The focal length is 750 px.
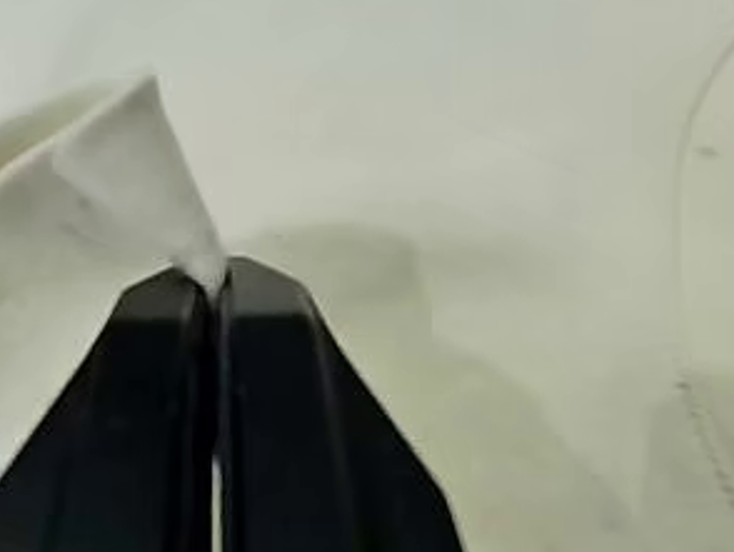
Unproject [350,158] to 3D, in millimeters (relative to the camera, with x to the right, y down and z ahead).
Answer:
(-4, -25, 158)

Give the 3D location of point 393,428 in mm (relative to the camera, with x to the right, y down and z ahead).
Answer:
(2, 14, 68)

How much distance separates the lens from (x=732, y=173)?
156 mm

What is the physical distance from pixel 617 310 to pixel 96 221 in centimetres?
9.3

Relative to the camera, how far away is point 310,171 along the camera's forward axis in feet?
0.51

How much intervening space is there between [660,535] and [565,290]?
4.4 centimetres

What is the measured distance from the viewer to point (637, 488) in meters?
0.13

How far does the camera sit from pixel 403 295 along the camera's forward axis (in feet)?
0.46

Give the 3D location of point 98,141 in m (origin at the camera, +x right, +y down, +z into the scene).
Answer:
(-0.034, -0.017, 0.093)

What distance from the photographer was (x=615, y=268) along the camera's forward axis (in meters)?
0.15

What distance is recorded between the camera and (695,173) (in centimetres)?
15.8

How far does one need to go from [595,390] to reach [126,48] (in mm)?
132

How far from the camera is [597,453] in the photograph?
12.9 centimetres

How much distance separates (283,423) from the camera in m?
0.07

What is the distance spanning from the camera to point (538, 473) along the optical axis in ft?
0.42
